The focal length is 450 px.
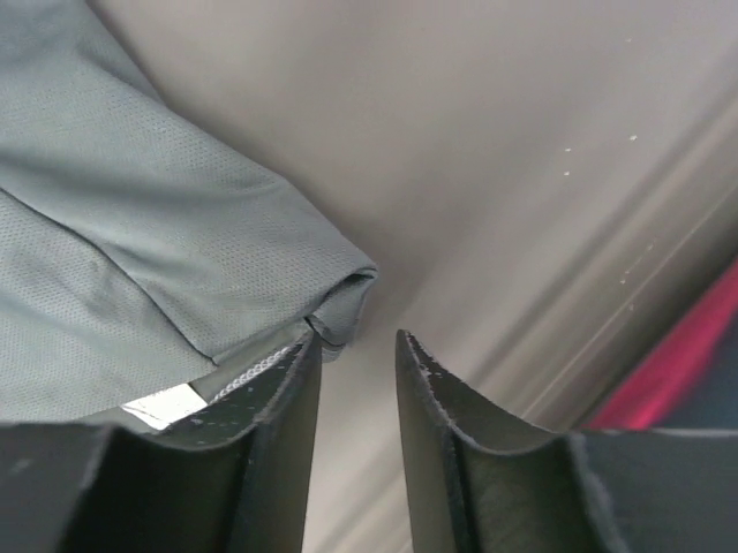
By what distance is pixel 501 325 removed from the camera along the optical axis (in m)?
0.18

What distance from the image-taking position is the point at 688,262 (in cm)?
18.2

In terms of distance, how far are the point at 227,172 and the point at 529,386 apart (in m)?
0.15

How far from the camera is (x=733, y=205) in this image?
0.18m

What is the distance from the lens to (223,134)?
0.16 m

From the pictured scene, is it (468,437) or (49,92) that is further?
(49,92)

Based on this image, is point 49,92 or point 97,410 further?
point 97,410

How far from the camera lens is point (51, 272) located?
0.16 meters

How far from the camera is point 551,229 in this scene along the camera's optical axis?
0.17m

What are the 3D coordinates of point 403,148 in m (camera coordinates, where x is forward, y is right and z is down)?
(0.164, 0.012, -0.048)

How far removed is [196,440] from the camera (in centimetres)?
6.6

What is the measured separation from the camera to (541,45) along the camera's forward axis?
160mm

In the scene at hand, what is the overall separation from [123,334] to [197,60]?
0.332ft

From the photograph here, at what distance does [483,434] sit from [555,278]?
12.5cm

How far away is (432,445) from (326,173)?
0.12 metres

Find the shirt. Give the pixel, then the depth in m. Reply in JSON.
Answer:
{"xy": [140, 230], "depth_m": 0.158}

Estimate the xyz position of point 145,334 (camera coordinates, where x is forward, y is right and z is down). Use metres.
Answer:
(0.165, -0.082, 0.020)

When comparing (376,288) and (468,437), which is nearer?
(468,437)
